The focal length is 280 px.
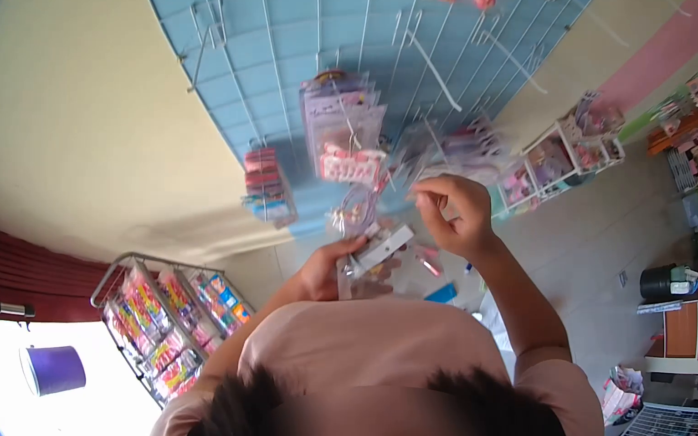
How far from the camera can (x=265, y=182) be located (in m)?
0.47

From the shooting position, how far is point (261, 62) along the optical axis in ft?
1.02

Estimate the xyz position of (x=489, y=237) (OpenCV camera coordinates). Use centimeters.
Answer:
(16.0, 2.4, 29.2)

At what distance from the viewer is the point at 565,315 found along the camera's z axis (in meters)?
1.16

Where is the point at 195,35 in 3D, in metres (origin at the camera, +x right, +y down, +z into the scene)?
(-0.177, -0.201, 0.230)

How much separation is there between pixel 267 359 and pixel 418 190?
207mm

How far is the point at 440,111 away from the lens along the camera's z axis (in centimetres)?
54.7

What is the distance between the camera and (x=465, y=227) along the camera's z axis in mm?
268

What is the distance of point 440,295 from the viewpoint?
4.247ft

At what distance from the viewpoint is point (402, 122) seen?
21.82 inches

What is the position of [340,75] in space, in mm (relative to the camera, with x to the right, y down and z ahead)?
(-14, -197, 352)

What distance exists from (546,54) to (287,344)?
25.53 inches

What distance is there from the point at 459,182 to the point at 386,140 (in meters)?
0.30

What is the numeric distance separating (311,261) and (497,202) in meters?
1.25

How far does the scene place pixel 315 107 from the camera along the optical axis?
34.2cm

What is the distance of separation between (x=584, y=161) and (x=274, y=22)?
3.191 ft

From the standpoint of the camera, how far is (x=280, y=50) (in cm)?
30.5

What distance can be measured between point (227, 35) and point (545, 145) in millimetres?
1126
